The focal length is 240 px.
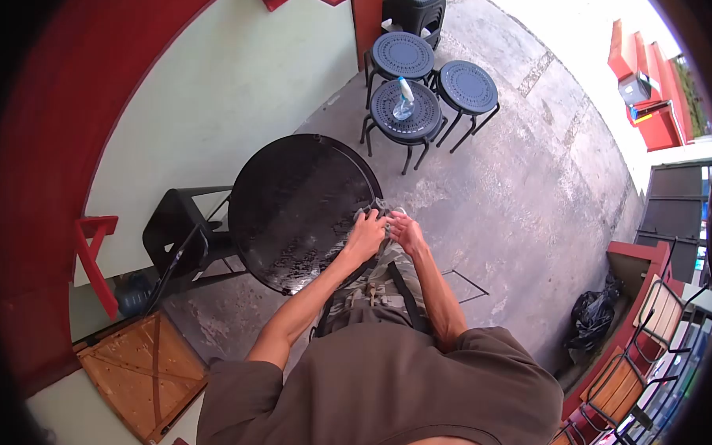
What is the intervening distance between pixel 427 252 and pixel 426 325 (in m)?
0.17

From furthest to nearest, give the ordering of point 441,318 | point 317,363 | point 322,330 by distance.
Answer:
point 322,330 > point 441,318 > point 317,363

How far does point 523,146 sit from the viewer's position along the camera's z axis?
4.362 feet

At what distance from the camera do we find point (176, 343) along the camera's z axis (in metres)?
1.42

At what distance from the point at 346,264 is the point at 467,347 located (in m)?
0.29

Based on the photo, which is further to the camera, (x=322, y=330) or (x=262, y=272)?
(x=262, y=272)

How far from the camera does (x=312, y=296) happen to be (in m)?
0.42

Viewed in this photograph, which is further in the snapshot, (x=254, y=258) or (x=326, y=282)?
(x=254, y=258)

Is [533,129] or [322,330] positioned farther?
[533,129]

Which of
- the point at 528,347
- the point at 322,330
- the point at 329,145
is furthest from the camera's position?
the point at 528,347

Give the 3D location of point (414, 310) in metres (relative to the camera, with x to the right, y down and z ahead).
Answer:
(0.130, 0.196, 0.507)

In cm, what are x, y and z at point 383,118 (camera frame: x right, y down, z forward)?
(11.2, -41.6, 90.4)

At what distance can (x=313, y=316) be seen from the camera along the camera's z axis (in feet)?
1.37

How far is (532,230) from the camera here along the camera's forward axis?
4.349 feet

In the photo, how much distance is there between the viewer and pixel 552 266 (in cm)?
129.7

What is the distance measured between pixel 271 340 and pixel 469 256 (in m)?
1.30

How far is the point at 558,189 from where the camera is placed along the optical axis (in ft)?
4.25

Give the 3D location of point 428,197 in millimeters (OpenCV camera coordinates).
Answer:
(421, -144, 1365)

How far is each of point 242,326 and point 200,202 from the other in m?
0.90

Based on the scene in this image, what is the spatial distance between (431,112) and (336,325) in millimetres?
863

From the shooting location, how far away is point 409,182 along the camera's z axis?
1.38m

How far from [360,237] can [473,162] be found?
3.823 ft

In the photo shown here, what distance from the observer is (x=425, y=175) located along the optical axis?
4.471 feet
